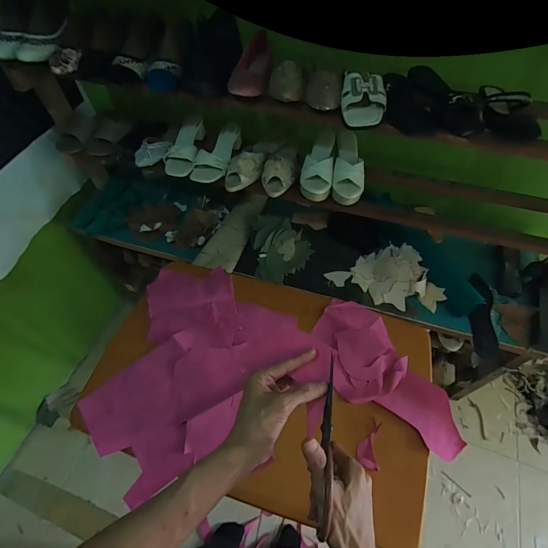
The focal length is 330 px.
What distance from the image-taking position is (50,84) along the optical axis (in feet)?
2.962

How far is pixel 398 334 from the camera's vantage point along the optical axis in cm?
84.0

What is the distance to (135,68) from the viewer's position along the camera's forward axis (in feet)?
2.401

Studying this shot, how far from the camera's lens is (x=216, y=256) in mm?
1043

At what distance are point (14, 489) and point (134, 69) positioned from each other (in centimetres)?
155.8

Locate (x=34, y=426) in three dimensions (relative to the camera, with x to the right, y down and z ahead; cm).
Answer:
(-99.4, 63.1, 136.8)

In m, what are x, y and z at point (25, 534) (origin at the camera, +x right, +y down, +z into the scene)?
(-0.892, 0.933, 1.182)

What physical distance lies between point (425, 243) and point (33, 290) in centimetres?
139.6

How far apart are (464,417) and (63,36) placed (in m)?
1.798

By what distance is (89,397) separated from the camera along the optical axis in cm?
70.9

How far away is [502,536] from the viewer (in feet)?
3.718

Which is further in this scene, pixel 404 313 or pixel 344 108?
pixel 404 313

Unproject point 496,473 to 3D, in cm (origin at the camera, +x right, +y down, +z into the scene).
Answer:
(83.0, 74.6, 123.1)

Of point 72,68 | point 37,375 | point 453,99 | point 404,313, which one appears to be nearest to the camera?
point 453,99

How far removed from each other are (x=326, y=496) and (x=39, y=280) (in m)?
1.266

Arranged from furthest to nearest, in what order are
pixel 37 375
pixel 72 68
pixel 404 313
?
pixel 37 375 → pixel 404 313 → pixel 72 68

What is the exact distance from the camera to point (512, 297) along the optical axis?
993 millimetres

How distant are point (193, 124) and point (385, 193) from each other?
2.359ft

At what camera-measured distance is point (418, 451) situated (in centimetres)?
66.0

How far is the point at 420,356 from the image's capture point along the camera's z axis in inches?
31.53

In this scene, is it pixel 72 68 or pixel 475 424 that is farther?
pixel 475 424

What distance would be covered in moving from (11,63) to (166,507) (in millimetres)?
1022

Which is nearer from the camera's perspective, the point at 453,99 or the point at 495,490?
the point at 453,99
